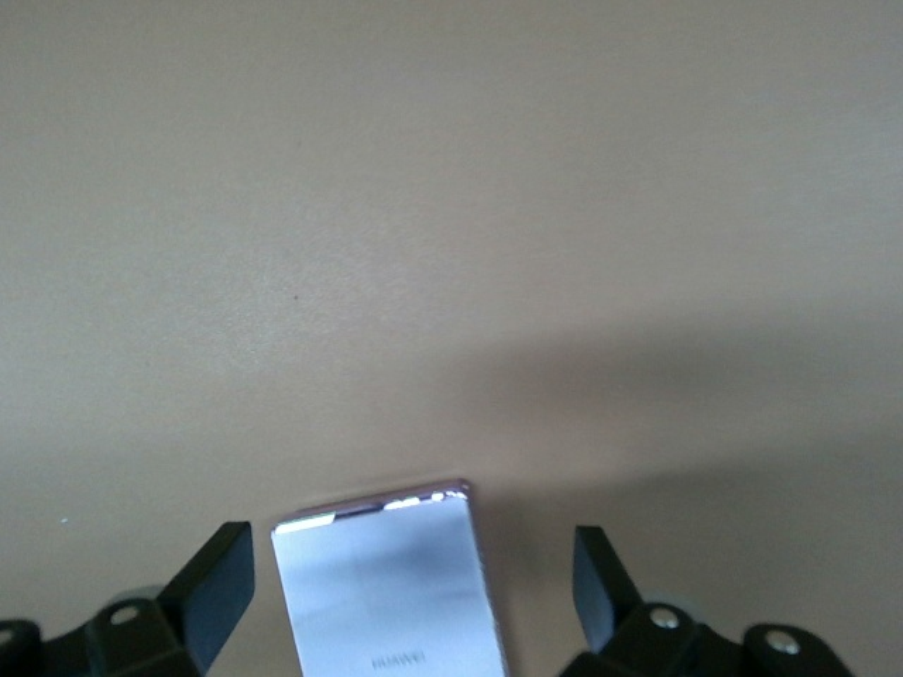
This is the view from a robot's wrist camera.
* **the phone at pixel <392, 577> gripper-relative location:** Left: 12 mm, then down: 33 mm, then forward: 36 mm.
